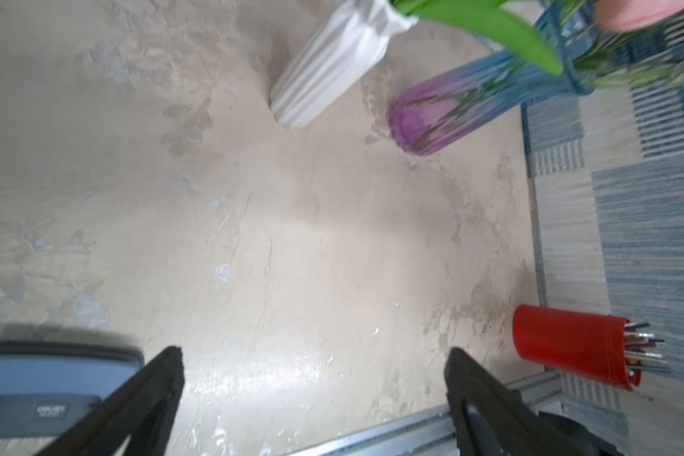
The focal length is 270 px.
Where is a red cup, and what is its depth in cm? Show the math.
Location: (568, 346)
Endpoints: (570, 373), (586, 313)
Span in pixels = √((586 − 570)² + (373 − 313)²) = 62 px
Real span ≈ 10.7 cm
Distance = focal length × real span / span in pixels = 270 × 10.7 / 62 = 46.6 cm
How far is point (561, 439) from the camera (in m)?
0.066
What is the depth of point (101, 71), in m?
0.251
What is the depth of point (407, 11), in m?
0.189
